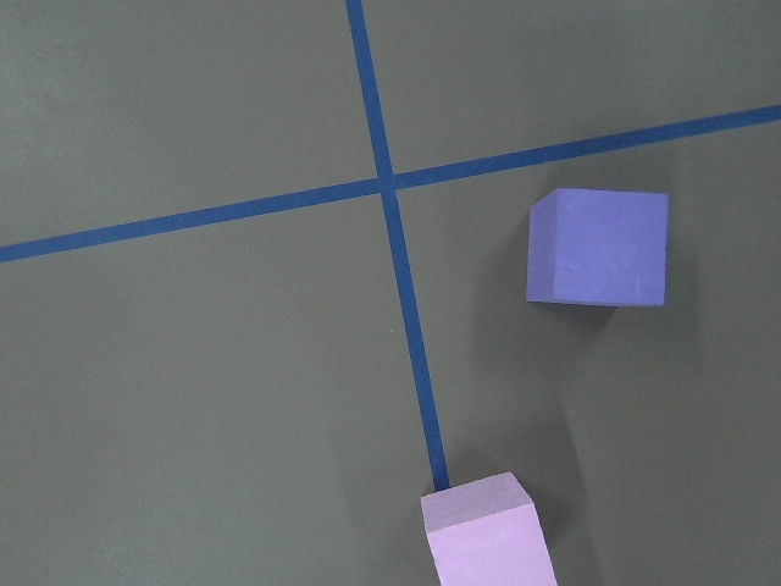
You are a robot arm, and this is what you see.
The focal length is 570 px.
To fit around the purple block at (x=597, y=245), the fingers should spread 7.8 cm.
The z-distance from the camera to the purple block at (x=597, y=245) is 29.9 cm.
